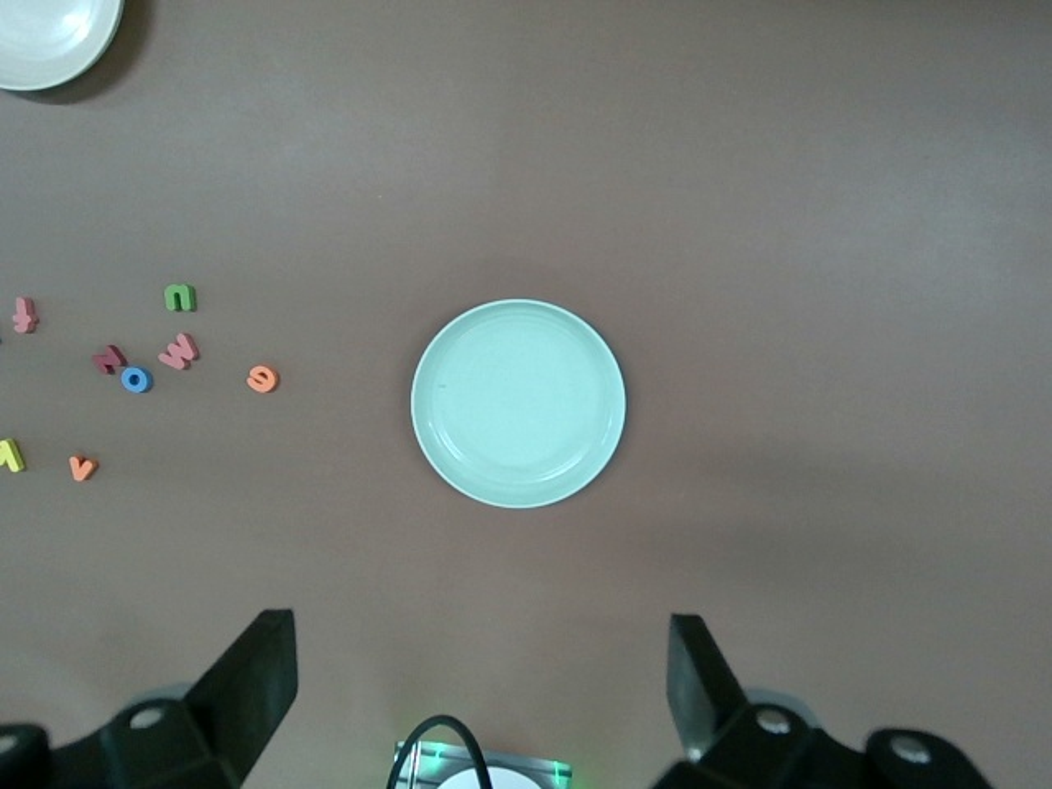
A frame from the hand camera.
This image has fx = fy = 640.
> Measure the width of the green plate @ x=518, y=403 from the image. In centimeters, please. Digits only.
20.0
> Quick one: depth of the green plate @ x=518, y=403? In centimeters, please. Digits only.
61.1
